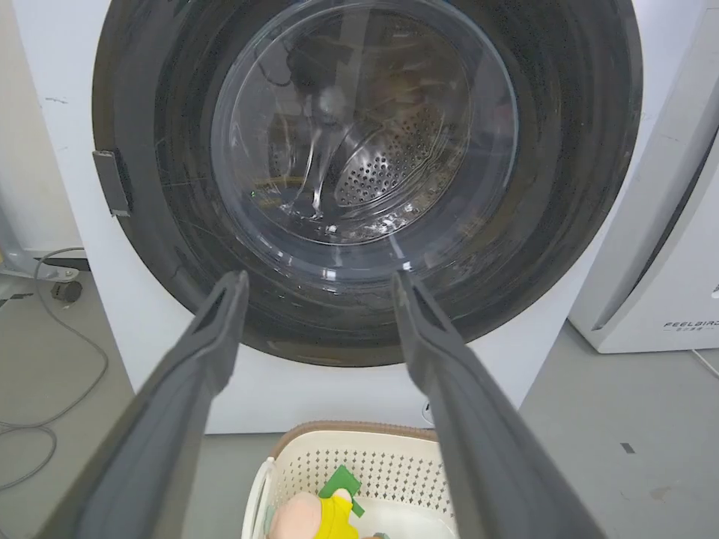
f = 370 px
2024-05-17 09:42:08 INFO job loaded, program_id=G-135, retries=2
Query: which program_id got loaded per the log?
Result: G-135
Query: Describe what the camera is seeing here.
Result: Two gripper fingers point towards a white front-loading washing machine with a dark round door, with a cream basket holding a few items on the grey floor in front of it.
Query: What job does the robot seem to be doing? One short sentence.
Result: It seems to be doing laundry, with a basket at the washing machine.
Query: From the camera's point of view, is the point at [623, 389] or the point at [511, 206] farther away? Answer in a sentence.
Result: The point at [623, 389] is deeper.
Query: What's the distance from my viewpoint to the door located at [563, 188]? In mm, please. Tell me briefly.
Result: Roughly 368 millimeters from the viewpoint.
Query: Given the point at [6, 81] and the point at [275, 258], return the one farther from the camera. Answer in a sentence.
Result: The point at [6, 81] is more distant.
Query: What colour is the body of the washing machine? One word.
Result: White
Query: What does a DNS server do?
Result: Translates domain names into IP addresses
